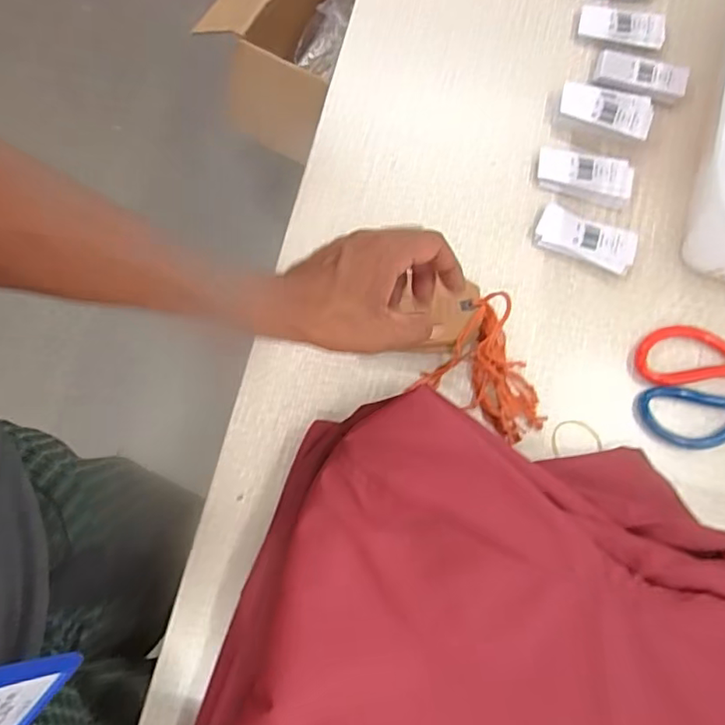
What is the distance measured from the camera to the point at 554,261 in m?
0.52

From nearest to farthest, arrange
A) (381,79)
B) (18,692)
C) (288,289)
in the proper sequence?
(18,692) < (288,289) < (381,79)

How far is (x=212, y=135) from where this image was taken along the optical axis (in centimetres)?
136.4

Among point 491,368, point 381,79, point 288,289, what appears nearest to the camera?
point 288,289

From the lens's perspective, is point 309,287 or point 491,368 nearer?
point 309,287

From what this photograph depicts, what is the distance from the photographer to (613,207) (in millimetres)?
532

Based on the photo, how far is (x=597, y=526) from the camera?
0.40 metres

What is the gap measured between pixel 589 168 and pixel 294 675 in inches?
19.21

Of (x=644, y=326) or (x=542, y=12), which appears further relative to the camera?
(x=542, y=12)

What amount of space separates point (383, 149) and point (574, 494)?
1.165ft

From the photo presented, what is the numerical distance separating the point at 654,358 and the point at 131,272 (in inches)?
16.81

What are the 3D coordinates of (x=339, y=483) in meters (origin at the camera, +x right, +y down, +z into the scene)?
(-0.016, 0.084, 0.400)

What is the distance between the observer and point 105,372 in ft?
4.15

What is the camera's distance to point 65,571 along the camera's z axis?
0.37m

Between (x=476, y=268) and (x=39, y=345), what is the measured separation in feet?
3.53

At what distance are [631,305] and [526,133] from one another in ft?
0.63

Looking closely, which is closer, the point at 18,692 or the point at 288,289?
the point at 18,692

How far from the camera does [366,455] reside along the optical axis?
1.306 ft

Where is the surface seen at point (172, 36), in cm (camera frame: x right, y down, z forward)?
(-55.1, -94.5, 165.6)

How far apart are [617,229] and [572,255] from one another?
0.05m

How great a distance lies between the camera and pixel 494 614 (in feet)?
1.22

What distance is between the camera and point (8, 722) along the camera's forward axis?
0.27m

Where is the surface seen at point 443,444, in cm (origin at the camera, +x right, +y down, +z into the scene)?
(5.5, 5.6, 39.2)
